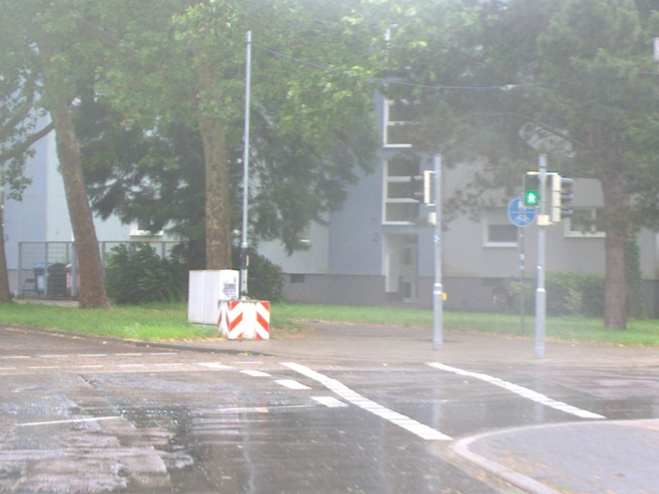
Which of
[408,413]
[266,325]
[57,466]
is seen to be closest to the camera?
[57,466]

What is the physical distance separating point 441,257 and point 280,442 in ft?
121

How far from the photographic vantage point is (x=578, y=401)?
2515 cm

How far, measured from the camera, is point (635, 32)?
4288 cm

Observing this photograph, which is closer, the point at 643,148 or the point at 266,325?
the point at 266,325

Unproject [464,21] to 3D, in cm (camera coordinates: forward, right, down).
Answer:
(4660, 281, -470)

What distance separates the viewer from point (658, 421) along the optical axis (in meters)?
21.7

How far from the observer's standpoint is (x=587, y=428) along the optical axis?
67.4 ft

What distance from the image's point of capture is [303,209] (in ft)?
234

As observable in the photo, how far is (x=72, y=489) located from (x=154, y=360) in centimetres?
2061

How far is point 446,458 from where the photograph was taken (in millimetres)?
17104

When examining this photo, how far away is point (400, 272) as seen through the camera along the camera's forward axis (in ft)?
262

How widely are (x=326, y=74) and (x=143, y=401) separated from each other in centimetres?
2198

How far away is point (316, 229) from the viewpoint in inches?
2936

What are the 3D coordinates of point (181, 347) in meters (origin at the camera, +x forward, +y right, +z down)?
(40.61, -2.71, 1.82)

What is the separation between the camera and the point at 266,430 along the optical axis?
4288 centimetres

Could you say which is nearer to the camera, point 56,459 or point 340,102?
point 56,459

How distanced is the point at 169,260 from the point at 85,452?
5461 cm

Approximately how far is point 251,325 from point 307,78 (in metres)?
5.92

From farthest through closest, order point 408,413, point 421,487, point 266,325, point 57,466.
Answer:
1. point 266,325
2. point 408,413
3. point 57,466
4. point 421,487

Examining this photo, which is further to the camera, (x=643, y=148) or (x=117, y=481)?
(x=643, y=148)

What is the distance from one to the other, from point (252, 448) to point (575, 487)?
28233 mm

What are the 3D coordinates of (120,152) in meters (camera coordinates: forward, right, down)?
(67.25, -6.31, -2.86)
